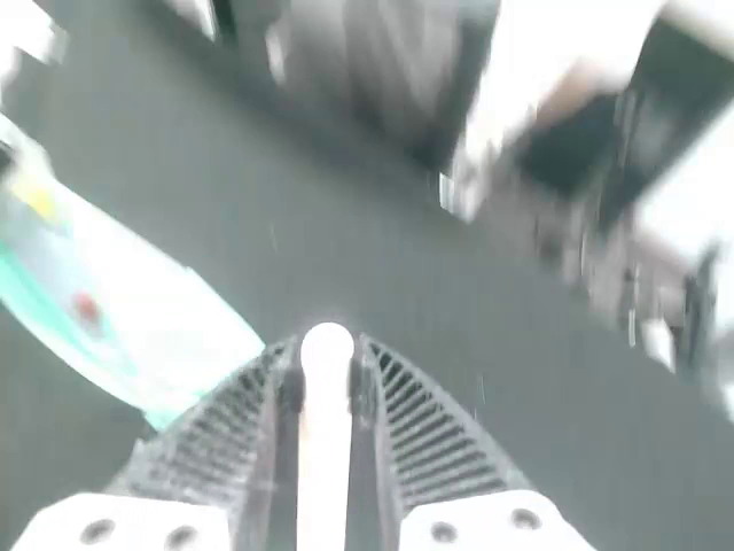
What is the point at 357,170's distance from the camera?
558 millimetres

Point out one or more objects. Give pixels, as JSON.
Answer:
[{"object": "white pen", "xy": [327, 460]}]

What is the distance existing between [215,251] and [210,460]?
1.244 ft

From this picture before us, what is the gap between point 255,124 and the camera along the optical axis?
56.3 centimetres

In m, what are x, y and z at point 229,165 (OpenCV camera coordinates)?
(-0.129, -0.101, 0.517)

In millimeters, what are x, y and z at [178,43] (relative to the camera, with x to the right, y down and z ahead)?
(-216, -267, 623)

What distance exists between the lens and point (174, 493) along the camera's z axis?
81 mm

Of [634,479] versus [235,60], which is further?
[235,60]

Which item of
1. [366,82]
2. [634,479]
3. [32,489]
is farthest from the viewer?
[366,82]

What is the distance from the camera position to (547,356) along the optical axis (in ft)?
1.539

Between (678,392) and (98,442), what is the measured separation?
19.01 inches

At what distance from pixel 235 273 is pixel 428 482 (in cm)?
37.6

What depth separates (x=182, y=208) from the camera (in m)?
0.470

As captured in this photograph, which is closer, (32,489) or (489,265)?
(32,489)

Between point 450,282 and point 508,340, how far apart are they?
7.4 cm

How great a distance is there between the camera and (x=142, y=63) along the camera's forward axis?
0.583 m

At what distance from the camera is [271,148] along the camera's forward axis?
0.546 meters

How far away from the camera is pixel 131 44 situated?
0.600 metres
